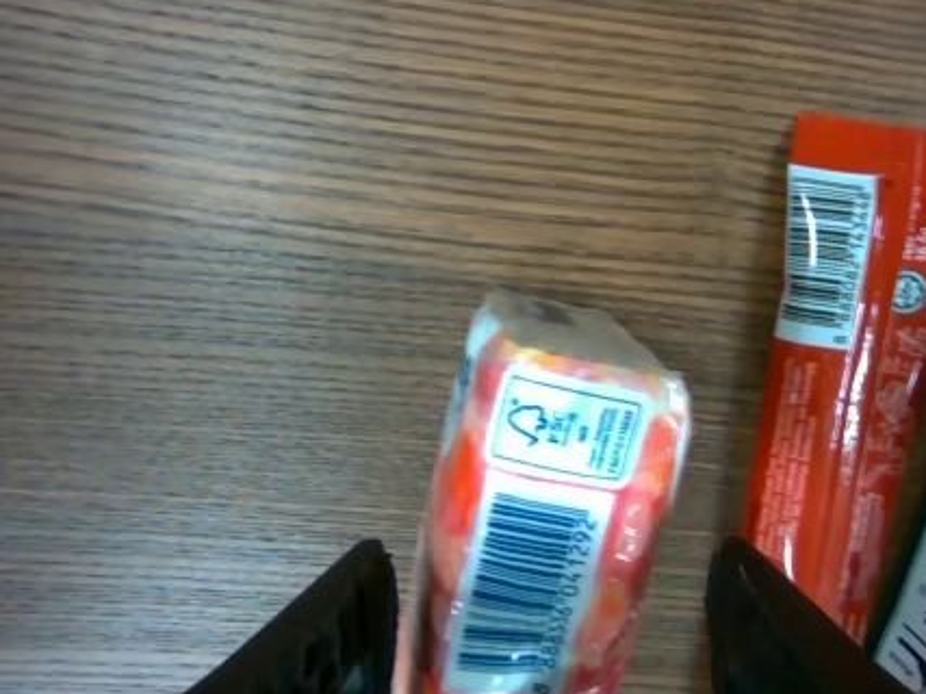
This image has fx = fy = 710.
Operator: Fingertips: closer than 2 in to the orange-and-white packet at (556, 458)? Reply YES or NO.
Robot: YES.
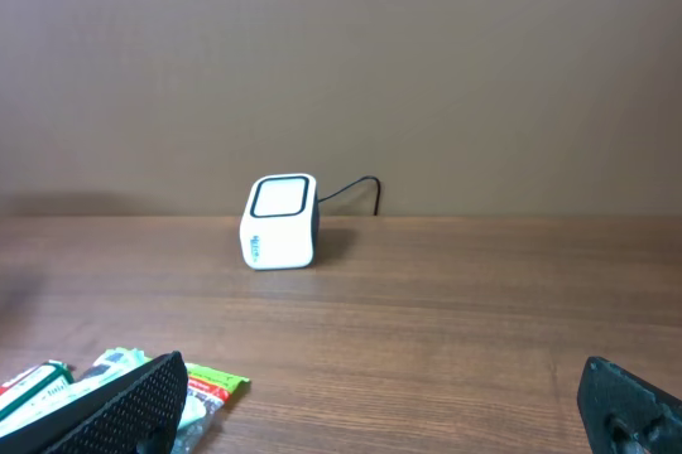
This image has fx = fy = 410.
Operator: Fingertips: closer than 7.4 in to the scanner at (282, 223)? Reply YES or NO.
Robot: NO.
